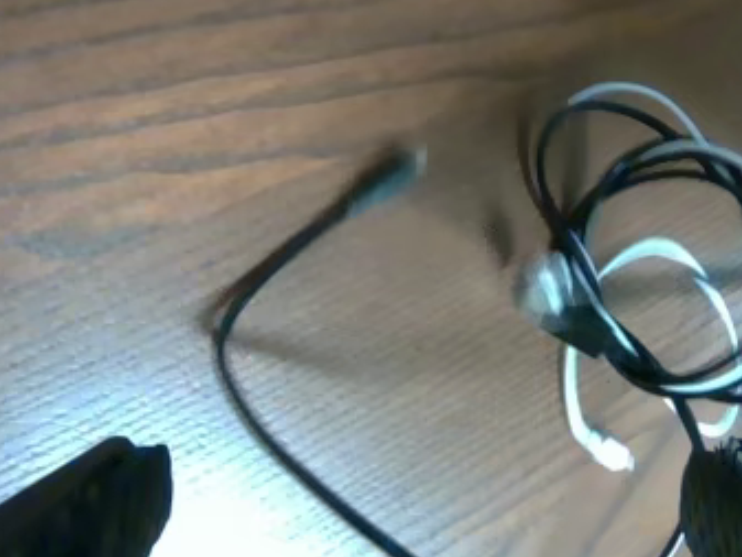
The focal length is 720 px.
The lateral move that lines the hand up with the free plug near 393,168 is 1.5 centimeters left.
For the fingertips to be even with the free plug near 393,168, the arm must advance 18.6 centimeters.
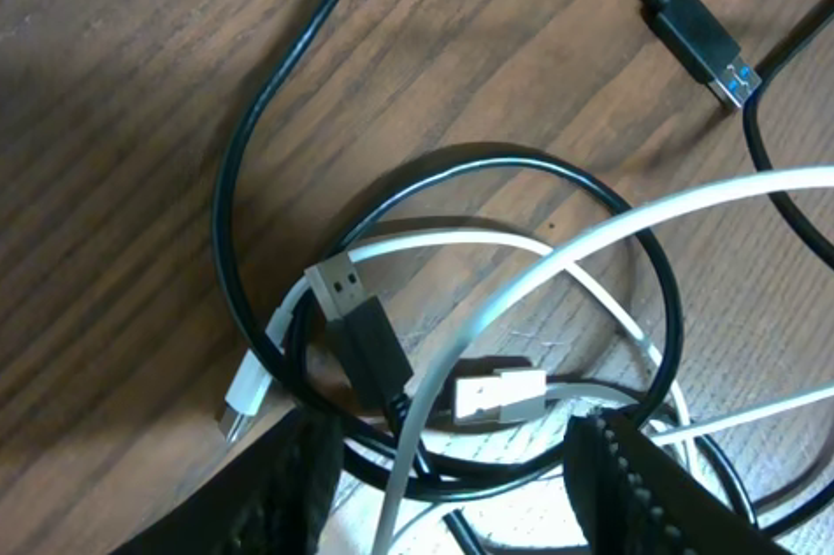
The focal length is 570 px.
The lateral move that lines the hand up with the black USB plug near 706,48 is 7.6 centimeters right.
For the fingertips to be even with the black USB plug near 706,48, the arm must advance 10.9 centimeters.
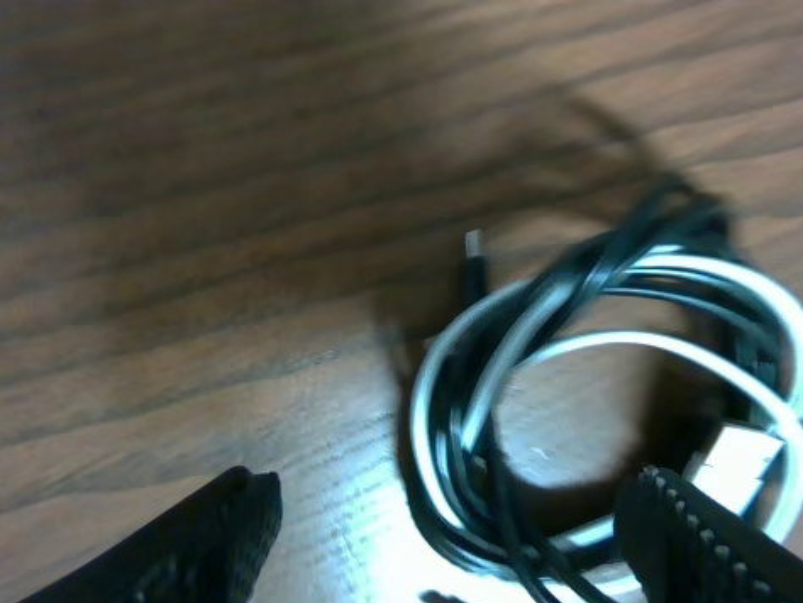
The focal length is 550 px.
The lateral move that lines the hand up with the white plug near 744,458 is 7.4 centimeters right.
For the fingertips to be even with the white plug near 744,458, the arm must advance 3.5 centimeters.
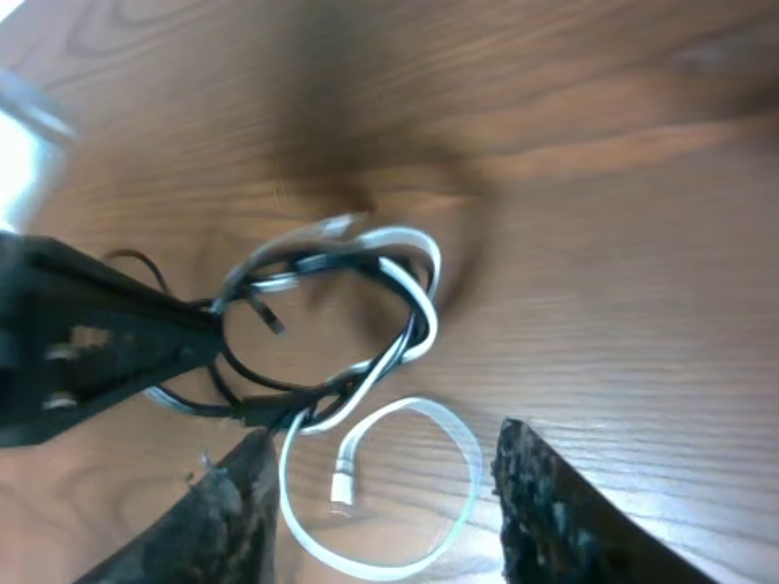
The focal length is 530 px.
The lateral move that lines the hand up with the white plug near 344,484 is 1.9 centimeters left.
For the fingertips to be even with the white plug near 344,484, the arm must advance 17.9 centimeters.
